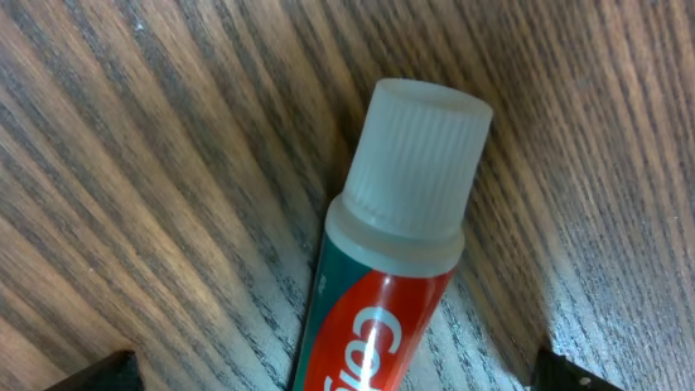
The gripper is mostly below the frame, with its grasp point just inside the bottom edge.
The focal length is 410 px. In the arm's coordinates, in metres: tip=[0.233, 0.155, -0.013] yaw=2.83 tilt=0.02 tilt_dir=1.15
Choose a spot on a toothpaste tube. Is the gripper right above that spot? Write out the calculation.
Toothpaste tube: at (391, 251)
Going straight down, the gripper lands at: (332, 373)
Error right in the picture ≈ 0.008 m
Error up in the picture ≈ 0.045 m
Picture right, in the arm's axes = (cos(yaw), sin(yaw)) = (cos(2.83), sin(2.83)) = (-0.952, 0.307)
Picture up, in the arm's axes = (-sin(yaw), cos(yaw)) = (-0.307, -0.952)
Move = error right * picture right + error up * picture up = 0.008 * (-0.952, 0.307) + 0.045 * (-0.307, -0.952) = (-0.021, -0.040) m
New position = tip + move = (0.233, 0.155) + (-0.021, -0.040) = (0.212, 0.115) m
Length of the move = sqrt((-0.021)^2 + (-0.040)^2) = 0.045 m
Lined up (within 0.02 m)? 0.045 >= 0.02, so no
